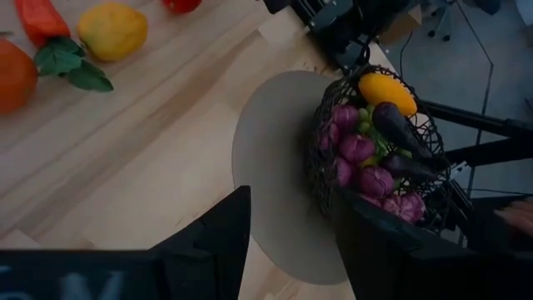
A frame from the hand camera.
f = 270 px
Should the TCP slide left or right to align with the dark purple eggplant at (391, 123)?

Right

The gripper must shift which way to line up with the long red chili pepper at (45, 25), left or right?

Left

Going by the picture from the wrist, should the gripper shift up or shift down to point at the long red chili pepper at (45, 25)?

Up

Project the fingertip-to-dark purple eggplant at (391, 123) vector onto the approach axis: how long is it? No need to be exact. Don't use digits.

Twenty-eight centimetres

